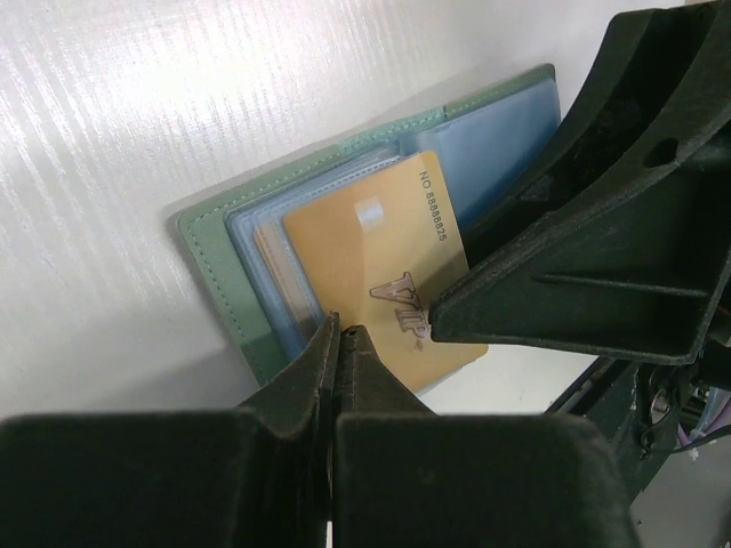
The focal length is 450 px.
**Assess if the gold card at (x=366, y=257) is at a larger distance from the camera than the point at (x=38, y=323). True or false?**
True

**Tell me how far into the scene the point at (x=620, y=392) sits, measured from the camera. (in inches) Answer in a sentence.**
The z-distance from the camera to the point at (x=620, y=392) is 12.7 inches.

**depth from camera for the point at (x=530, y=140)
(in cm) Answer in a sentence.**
The z-distance from the camera to the point at (x=530, y=140) is 17.8 centimetres.

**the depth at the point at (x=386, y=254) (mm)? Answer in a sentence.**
From the lens, the point at (x=386, y=254) is about 151 millimetres away.

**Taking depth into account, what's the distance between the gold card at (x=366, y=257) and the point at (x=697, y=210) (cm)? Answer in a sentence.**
The real-world distance between the gold card at (x=366, y=257) and the point at (x=697, y=210) is approximately 9.9 centimetres.

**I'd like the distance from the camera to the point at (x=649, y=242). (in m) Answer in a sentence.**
Along the camera's viewing axis, the point at (x=649, y=242) is 0.133 metres out.

